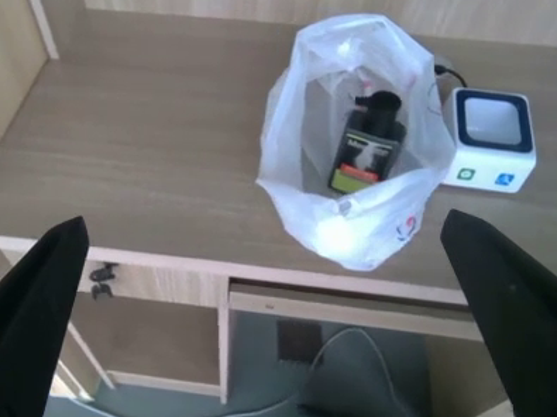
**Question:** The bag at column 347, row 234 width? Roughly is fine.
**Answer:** 22 cm.

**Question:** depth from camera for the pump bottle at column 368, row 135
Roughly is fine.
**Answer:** 49 cm.

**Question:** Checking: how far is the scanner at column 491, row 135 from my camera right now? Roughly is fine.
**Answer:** 55 cm.

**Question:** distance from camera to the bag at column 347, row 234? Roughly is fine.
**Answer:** 44 cm.

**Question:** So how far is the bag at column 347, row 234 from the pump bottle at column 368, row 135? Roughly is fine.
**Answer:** 12 cm.

